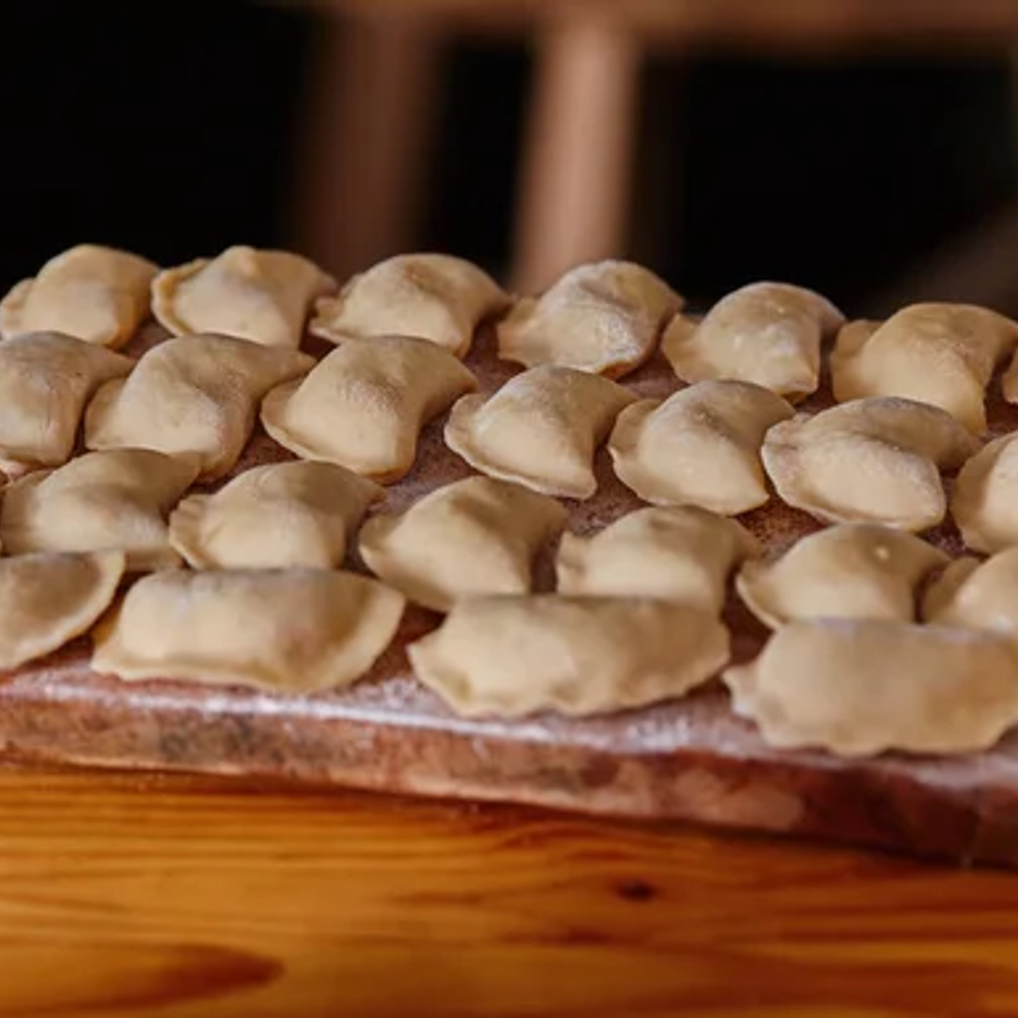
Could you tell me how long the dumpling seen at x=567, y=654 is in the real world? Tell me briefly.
Around 8.3 cm, longest side.
